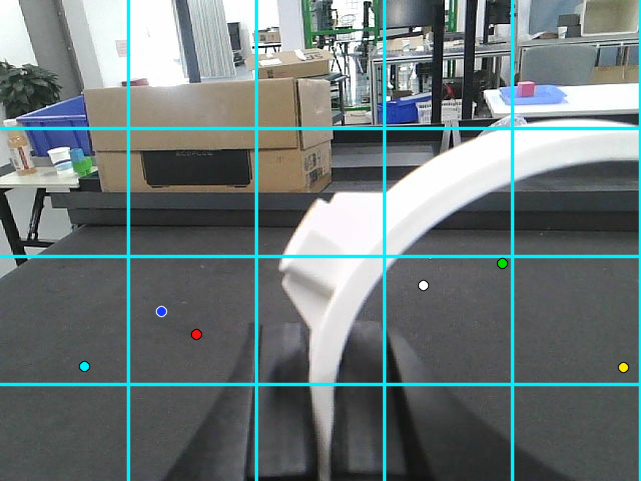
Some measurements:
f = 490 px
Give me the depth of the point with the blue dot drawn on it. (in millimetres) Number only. 770
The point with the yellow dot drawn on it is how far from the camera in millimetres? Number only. 567
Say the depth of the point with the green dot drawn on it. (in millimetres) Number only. 808
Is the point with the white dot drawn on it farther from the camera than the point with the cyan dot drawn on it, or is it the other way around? point with the white dot drawn on it
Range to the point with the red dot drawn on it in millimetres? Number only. 706
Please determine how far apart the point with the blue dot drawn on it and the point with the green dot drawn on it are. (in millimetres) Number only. 548
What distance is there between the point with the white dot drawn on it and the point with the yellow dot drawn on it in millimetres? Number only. 283
